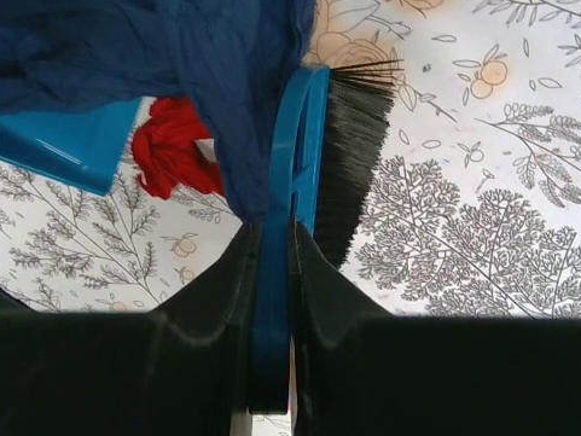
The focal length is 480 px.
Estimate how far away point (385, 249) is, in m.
0.23
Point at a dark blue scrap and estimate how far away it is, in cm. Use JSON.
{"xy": [109, 9], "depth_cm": 18.3}
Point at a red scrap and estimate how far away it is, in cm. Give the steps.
Location: (172, 147)
Edge pixels: (162, 98), (180, 185)
Apparent size = √((180 − 162)² + (185 − 98)²) = 89 px
Real size ≈ 4.2 cm
Depth = focal length × real size ÷ apparent size = 480 × 4.2 ÷ 89 = 22.7 cm
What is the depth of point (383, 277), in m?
0.24
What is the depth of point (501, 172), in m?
0.20
